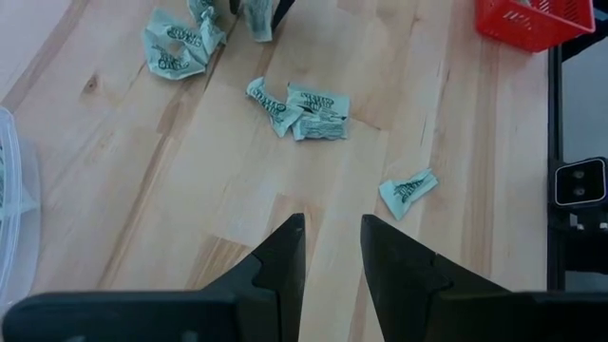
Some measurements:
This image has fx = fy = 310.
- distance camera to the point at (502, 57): 36.6 cm
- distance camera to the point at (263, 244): 8.0 cm
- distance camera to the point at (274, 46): 29.7 cm
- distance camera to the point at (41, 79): 24.0 cm
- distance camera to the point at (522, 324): 3.8 cm
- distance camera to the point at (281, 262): 7.0 cm
